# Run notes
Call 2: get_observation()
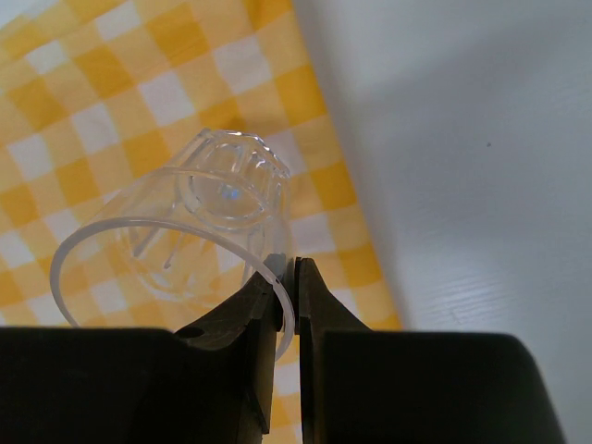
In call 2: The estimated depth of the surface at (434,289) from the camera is 23.3 cm.
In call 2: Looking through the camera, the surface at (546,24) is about 19.1 cm away.
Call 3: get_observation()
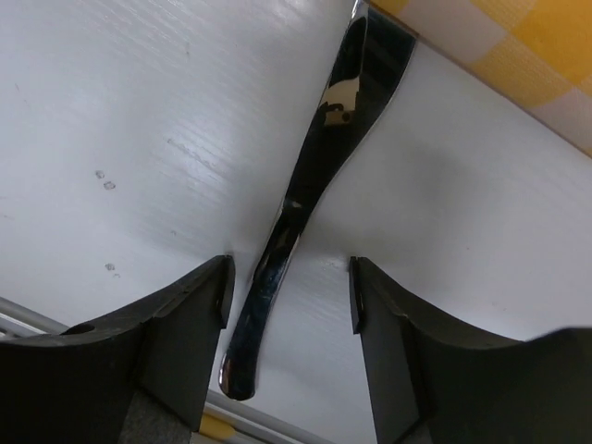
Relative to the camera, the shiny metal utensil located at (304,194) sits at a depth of 13.7 cm.
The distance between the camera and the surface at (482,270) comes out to 14.8 cm.
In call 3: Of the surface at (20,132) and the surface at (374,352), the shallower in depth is the surface at (374,352).
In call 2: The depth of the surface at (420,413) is 2.9 cm.
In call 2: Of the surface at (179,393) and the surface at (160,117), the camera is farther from the surface at (160,117).
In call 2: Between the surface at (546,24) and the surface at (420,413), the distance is 23.4 cm.
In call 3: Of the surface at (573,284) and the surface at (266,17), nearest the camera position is the surface at (266,17).
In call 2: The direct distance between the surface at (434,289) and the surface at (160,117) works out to 20.0 cm.
